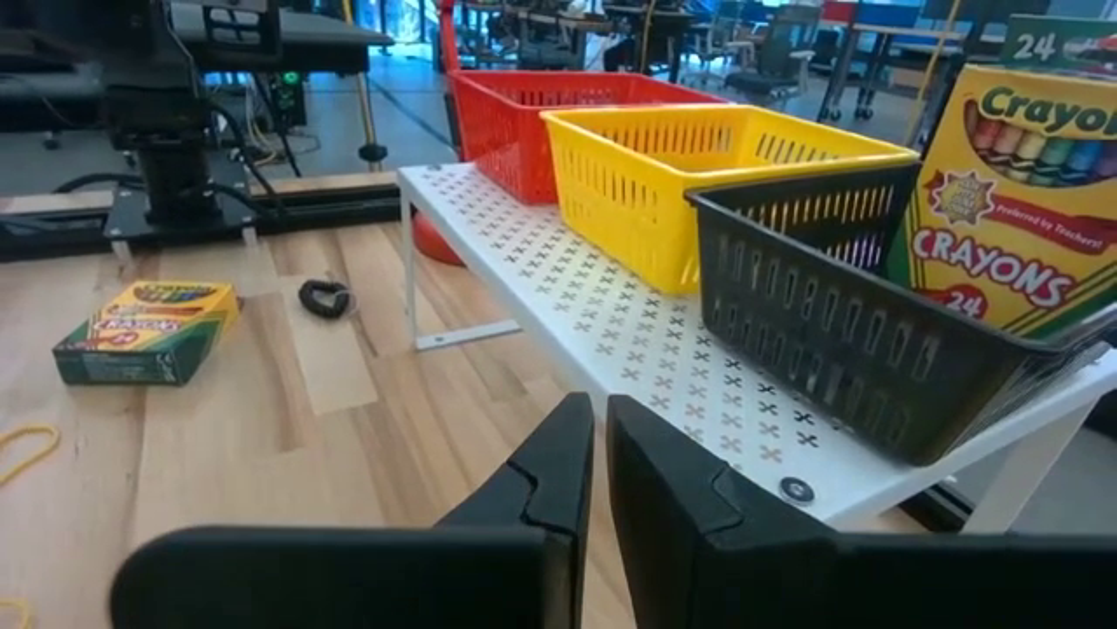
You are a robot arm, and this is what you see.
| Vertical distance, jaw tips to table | 180 millimeters. |
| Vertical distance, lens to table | 251 millimeters. |
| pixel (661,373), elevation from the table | 138 millimeters. |
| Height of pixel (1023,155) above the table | 212 millimeters. |
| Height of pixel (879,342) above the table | 175 millimeters. |
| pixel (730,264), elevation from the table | 174 millimeters. |
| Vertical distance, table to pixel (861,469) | 139 millimeters. |
